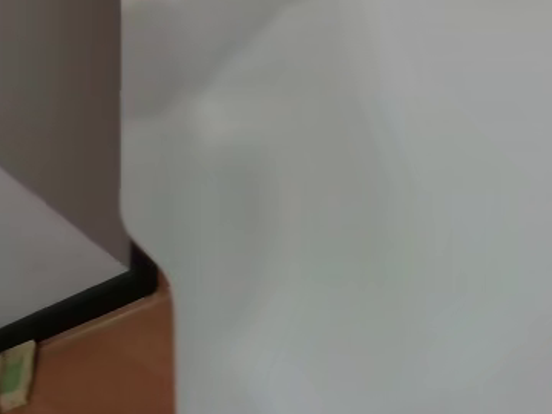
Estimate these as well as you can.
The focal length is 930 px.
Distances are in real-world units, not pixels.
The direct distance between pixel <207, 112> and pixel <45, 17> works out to 4 ft.
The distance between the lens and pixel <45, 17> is 5 ft.
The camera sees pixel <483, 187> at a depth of 1 ft.
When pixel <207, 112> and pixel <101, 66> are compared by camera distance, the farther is pixel <101, 66>.
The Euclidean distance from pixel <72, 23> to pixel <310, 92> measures 4 ft.
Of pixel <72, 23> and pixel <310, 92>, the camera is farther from pixel <72, 23>.
